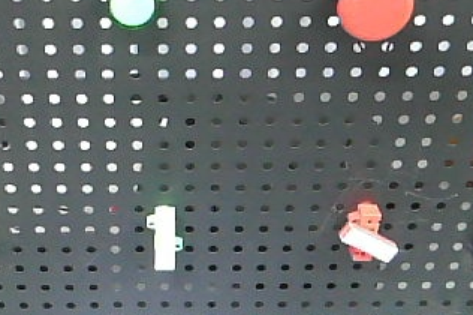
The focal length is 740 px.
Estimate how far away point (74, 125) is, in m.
0.436
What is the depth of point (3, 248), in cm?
47.8
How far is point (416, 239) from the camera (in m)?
0.479
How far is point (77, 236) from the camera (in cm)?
47.1
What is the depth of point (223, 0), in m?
0.403
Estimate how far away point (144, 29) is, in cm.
41.2
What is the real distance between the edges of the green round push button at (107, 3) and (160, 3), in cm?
3.0
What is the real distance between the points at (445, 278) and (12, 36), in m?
0.323
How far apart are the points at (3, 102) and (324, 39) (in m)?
0.187
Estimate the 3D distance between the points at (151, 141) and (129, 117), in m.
0.021
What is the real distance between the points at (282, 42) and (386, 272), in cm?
18.6
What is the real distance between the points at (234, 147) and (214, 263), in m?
0.087
